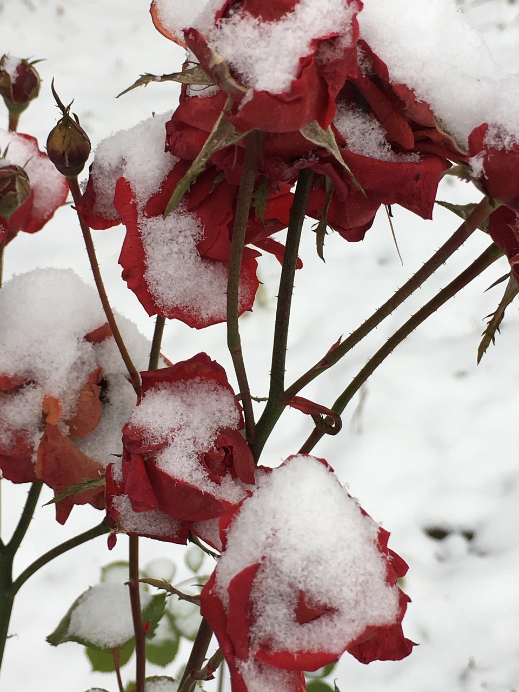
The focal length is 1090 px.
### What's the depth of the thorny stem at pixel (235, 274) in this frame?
401 millimetres

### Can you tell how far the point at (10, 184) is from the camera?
487 millimetres

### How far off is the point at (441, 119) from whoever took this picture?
395 millimetres

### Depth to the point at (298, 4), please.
366 millimetres

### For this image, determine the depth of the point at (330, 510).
426 millimetres

